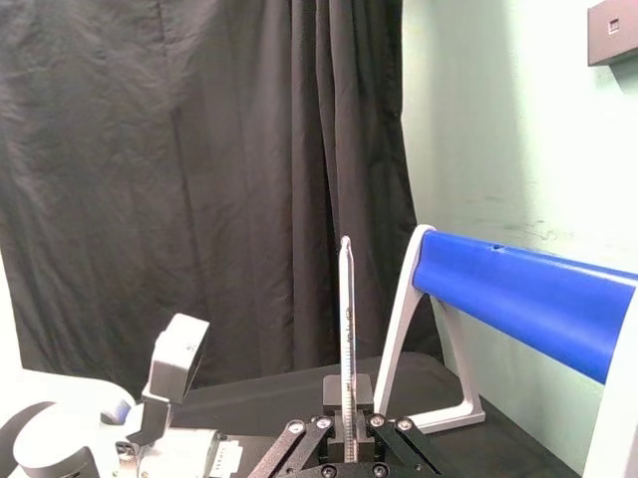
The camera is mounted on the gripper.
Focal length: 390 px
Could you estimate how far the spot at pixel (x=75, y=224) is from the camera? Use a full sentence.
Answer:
The image puts the spot at pixel (x=75, y=224) at a depth of 49.4 inches.
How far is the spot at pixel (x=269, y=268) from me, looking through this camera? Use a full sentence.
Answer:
In camera coordinates, the spot at pixel (x=269, y=268) has a depth of 44.1 inches.
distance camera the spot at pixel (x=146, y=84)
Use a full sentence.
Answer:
The estimated depth of the spot at pixel (x=146, y=84) from the camera is 45.4 inches.
